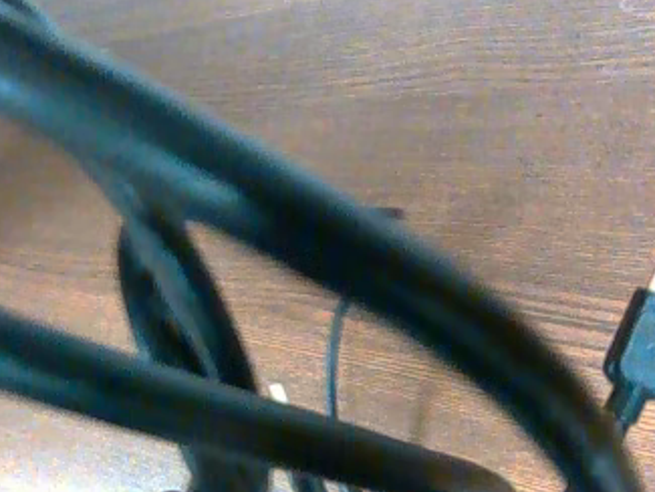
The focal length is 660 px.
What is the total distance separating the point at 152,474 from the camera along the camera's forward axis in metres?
0.431

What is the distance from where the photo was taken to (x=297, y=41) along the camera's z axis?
552 millimetres

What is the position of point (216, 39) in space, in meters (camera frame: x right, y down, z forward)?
(-0.103, -0.190, 0.615)

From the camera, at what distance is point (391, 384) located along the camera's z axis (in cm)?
36.9

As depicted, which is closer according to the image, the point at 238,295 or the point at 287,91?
the point at 238,295

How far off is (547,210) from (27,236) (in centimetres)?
49.9

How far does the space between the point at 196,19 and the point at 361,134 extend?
0.277 m

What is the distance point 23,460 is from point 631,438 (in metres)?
0.441

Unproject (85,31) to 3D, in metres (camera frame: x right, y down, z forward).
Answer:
(-0.281, -0.248, 0.769)

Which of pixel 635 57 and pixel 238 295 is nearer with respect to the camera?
pixel 635 57

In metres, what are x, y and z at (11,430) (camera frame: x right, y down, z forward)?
(-0.262, 0.153, 0.527)

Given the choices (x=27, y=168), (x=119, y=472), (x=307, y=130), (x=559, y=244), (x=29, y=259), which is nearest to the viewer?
(x=559, y=244)

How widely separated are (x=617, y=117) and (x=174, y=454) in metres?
0.342

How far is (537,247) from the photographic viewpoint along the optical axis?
361 millimetres

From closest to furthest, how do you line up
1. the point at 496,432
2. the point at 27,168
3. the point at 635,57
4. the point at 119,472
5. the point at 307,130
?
the point at 496,432
the point at 635,57
the point at 119,472
the point at 307,130
the point at 27,168

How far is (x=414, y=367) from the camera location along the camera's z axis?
36.7 centimetres

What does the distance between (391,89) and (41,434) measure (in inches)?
14.85

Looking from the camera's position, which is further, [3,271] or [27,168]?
[27,168]

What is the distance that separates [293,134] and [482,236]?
0.186 m

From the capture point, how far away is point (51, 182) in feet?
2.172

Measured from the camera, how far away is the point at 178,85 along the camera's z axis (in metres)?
0.617

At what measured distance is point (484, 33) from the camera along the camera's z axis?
0.450 m

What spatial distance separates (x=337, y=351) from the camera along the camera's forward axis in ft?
1.294
